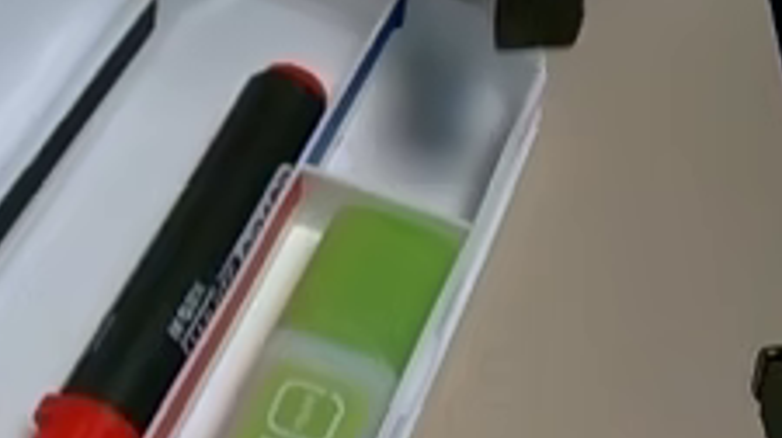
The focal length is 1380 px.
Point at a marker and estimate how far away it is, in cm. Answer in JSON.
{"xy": [92, 422], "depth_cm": 23.3}
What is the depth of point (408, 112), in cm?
30.4
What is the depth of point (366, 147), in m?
0.296
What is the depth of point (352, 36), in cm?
31.9
